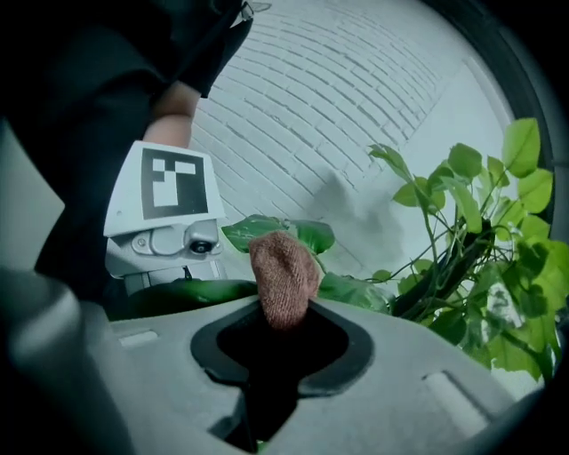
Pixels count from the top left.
Find the depth of the reddish-brown terry cloth seen at (285, 279). [m] Round it.
=> The estimated depth of the reddish-brown terry cloth seen at (285, 279) from the camera is 0.07 m.
What's the spatial distance between the surface at (327, 178) and the reddish-brown terry cloth seen at (285, 279) (m)? Round it.
=> Measured point to point, the surface at (327, 178) and the reddish-brown terry cloth seen at (285, 279) are 0.47 m apart.
At what distance from the camera does the surface at (245, 251) appear (m)? Round it.
=> The photo places the surface at (245, 251) at a depth of 0.21 m.
Please report the distance between the lens and the surface at (285, 307). [m] Round it.
=> From the lens, the surface at (285, 307) is about 0.06 m away.
depth of the surface at (168, 250)
[m] Round it.
=> By my estimate, the surface at (168, 250) is 0.08 m from the camera.
If you measured from the camera, would the surface at (323, 183) or the surface at (172, 219) be closer?
=> Looking at the surface at (323, 183) and the surface at (172, 219), the camera sits closer to the surface at (172, 219).
Answer this for the image: the surface at (204, 267) closer to the camera than the surface at (327, 178)? Return a boolean.
=> true
Measure the surface at (285, 307) to the surface at (172, 219), straight line. [m] Round it.
=> The surface at (285, 307) and the surface at (172, 219) sit about 0.09 m from each other.
